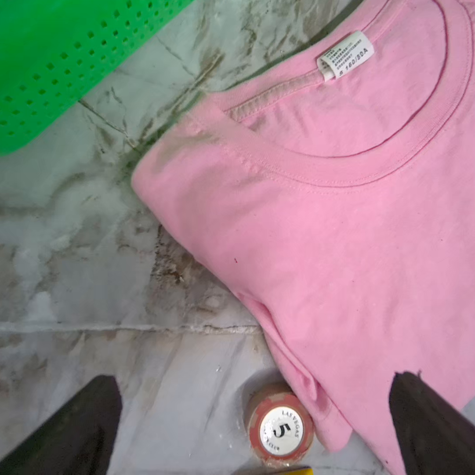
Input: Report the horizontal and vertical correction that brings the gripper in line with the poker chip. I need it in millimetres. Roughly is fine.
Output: 13 mm to the right / 92 mm down
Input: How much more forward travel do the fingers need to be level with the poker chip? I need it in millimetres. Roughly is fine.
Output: about 39 mm
